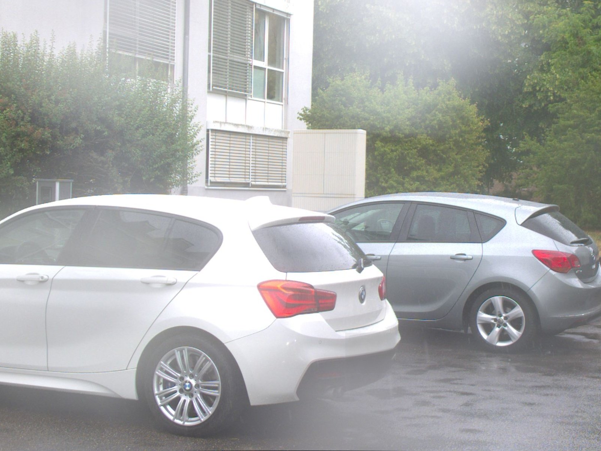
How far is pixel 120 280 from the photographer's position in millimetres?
7972

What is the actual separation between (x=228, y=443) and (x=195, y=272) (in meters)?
1.05

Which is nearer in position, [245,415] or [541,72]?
[245,415]

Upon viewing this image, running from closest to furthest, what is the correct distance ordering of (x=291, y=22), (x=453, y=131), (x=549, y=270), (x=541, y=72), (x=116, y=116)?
(x=549, y=270), (x=116, y=116), (x=453, y=131), (x=291, y=22), (x=541, y=72)

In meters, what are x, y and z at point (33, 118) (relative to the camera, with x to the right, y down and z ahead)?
(-3.18, -1.27, 15.30)

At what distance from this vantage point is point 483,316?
1235 cm

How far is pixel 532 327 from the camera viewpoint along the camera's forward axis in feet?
39.8

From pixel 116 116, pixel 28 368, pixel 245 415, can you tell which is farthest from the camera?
pixel 116 116

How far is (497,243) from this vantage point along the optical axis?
1227 centimetres

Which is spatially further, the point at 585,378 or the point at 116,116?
the point at 116,116

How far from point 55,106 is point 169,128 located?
1.63 metres

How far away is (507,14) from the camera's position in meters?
40.5

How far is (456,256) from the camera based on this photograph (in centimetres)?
1235

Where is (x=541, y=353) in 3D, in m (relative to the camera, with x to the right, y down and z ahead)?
(2.52, 1.33, 13.50)

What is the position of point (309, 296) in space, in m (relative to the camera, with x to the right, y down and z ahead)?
(0.05, 0.42, 7.68)

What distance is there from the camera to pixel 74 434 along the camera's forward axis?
7899mm

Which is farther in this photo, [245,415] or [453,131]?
[453,131]

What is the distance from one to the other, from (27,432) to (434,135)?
20062 mm

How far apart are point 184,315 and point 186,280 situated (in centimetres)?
22

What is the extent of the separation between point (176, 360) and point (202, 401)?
0.30m

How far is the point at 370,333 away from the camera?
8.06 m

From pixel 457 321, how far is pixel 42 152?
5.66 m

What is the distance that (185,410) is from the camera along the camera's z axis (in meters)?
7.72
